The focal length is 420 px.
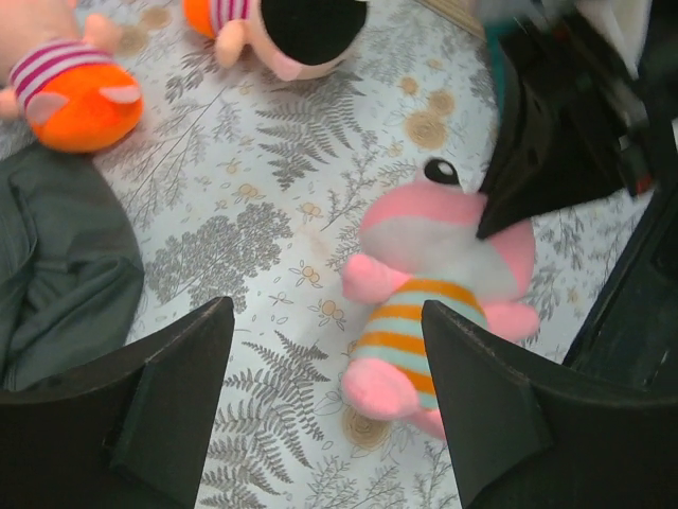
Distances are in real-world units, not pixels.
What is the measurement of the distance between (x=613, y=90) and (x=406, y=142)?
0.907 ft

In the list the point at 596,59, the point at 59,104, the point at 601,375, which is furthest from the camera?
the point at 601,375

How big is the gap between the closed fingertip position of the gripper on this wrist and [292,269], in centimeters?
21.8

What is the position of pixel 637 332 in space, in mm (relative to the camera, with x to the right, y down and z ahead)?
(297, 72, 397)

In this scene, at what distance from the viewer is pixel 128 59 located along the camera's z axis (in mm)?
404

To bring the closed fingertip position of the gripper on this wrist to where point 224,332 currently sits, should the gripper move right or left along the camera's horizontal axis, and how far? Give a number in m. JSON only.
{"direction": "left", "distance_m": 0.034}

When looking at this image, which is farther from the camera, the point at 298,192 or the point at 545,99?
the point at 298,192

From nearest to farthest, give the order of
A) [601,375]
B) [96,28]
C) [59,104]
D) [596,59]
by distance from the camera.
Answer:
[596,59] → [59,104] → [96,28] → [601,375]

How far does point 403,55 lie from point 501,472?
1.507ft

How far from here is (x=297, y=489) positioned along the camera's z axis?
0.315 m

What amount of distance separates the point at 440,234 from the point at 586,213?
10.69 inches

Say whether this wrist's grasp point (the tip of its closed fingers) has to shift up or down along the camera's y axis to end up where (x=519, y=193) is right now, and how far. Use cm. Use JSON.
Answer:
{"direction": "up", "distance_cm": 5.3}

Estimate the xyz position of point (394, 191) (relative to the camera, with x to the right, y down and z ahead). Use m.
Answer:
(0.043, -0.045, 0.278)

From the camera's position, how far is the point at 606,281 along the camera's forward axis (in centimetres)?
40.8

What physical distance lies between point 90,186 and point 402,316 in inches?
11.18

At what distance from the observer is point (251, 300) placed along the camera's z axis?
1.156 ft

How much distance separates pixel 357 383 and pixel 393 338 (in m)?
0.034

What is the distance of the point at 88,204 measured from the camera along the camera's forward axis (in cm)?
34.2

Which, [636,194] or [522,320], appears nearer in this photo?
[636,194]

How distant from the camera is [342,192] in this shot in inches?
15.53

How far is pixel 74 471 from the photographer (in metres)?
0.061

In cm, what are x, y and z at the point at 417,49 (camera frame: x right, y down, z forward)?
(9.7, -23.3, 46.0)

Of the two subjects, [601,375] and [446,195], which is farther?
[601,375]

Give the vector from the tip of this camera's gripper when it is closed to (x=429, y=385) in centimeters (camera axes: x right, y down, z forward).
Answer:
(5.7, 5.3, 8.3)

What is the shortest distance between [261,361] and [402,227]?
0.545 feet

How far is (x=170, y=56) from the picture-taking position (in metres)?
0.412

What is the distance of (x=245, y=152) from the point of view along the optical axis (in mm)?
392
